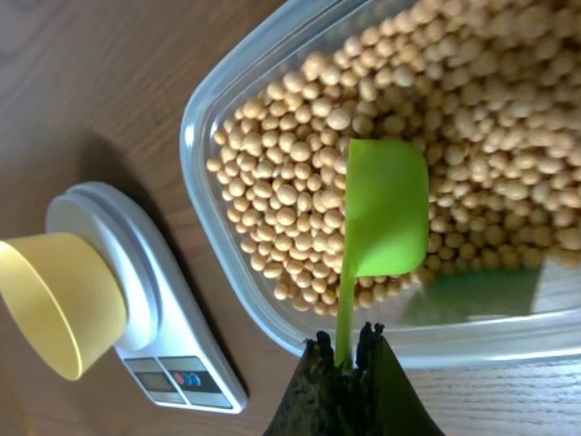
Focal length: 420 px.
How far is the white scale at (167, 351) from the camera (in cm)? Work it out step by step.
Real size ≈ 21.8 cm
Edge pixels: (77, 186), (206, 410)
Size in the image = sqrt((206 - 77)^2 + (410 - 186)^2) = 258 px
Depth = focal length * real size / size in the image = 420 * 21.8 / 258 = 35.5 cm
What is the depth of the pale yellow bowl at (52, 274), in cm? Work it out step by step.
Real size ≈ 9.8 cm
Edge pixels: (28, 237), (98, 355)
Size in the image = sqrt((98 - 28)^2 + (355 - 237)^2) = 137 px
Depth = focal length * real size / size in the image = 420 * 9.8 / 137 = 30.0 cm
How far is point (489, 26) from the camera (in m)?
0.112
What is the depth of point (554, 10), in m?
0.101
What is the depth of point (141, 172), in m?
0.319
